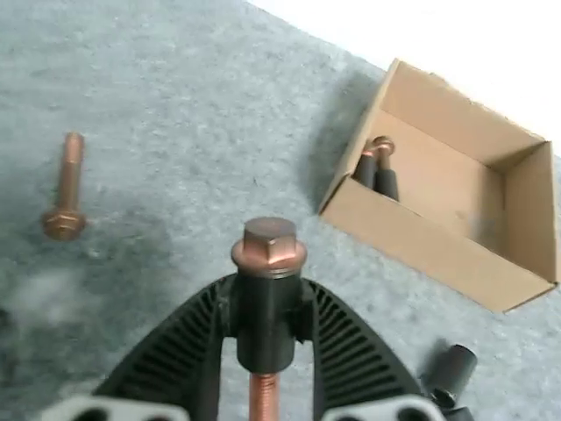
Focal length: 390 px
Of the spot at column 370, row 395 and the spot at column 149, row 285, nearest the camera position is the spot at column 370, row 395.
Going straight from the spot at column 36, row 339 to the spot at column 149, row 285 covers six centimetres.
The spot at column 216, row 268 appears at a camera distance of twenty-three centimetres.
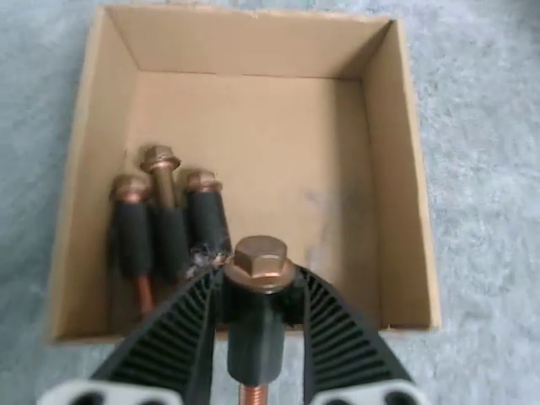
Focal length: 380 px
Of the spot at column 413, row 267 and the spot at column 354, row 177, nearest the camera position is the spot at column 413, row 267.
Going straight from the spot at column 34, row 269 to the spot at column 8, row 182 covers five centimetres.
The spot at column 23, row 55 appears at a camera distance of twenty-three centimetres.
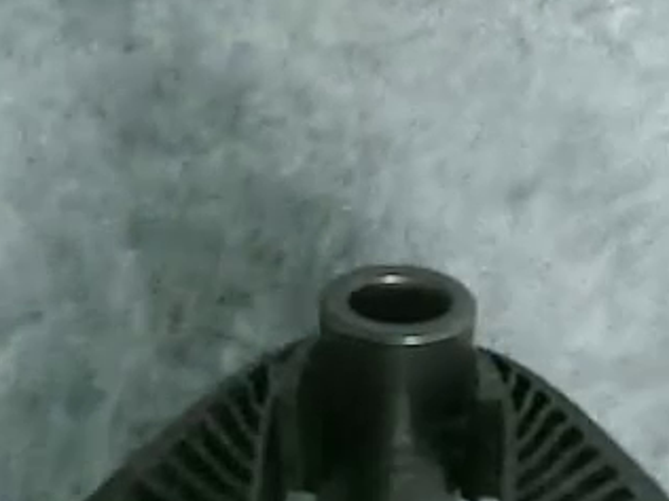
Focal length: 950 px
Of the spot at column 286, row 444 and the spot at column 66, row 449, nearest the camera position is the spot at column 286, row 444.
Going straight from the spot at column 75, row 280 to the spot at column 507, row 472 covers eight centimetres.
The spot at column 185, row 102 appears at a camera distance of seventeen centimetres.
